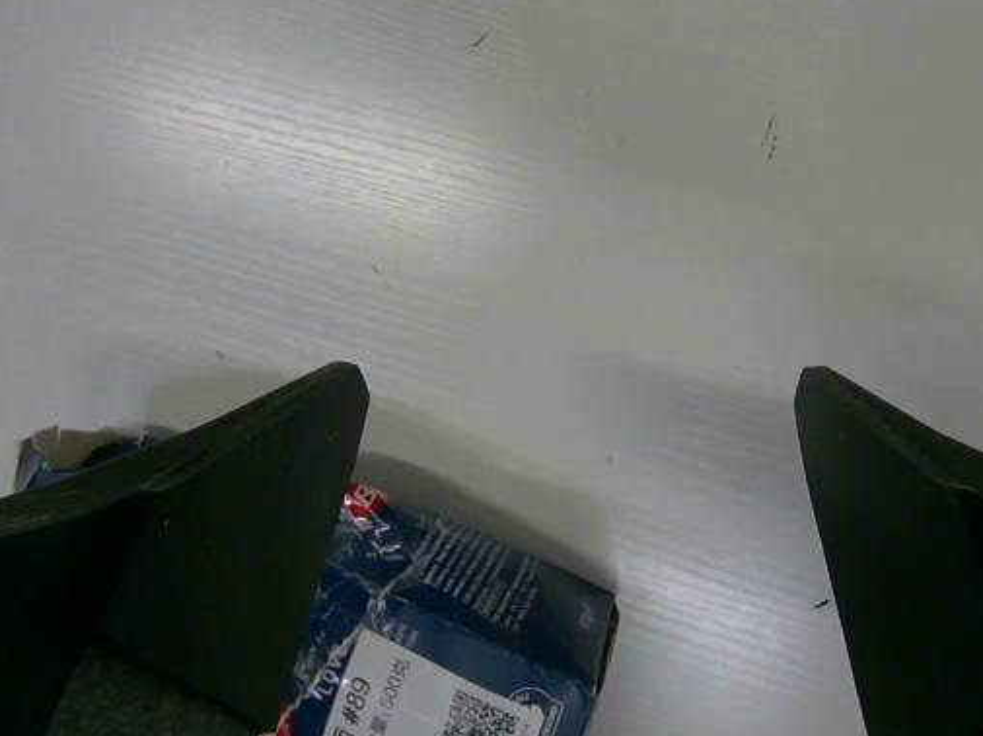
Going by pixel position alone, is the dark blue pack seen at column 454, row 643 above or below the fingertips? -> below
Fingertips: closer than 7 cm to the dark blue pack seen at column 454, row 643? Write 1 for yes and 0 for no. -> 0
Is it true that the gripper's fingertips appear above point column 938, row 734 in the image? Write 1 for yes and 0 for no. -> 1
